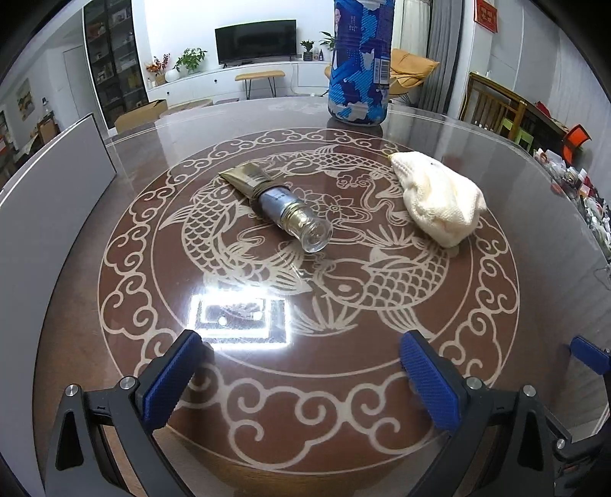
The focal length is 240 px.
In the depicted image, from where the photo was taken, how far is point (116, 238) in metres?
0.16

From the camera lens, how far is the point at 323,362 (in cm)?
10.9

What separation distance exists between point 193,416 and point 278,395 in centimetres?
4.6

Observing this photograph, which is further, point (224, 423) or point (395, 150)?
point (395, 150)

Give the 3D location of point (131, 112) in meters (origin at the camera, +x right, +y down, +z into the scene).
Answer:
(-1.916, -1.743, 1.742)

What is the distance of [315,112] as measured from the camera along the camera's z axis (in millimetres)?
306

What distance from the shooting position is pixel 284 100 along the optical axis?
355 mm

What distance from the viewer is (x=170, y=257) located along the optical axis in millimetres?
149

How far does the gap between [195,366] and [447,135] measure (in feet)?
1.47

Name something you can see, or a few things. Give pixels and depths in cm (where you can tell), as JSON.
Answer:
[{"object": "cream knitted cloth", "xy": [439, 197], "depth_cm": 12.4}, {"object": "white panel", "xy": [50, 184]}, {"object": "tall blue-and-white patterned container", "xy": [361, 65]}, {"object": "clear cap", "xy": [314, 233]}]

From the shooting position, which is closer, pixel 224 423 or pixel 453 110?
pixel 224 423

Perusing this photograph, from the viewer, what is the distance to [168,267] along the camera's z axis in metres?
0.14

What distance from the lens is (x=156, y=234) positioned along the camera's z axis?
16.3 cm

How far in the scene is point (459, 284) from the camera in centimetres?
12.9

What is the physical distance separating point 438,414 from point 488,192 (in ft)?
0.85

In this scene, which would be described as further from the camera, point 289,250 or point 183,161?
point 183,161

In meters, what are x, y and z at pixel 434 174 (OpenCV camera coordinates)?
(0.095, -0.063, 0.136)

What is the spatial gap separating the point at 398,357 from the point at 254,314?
0.266 feet
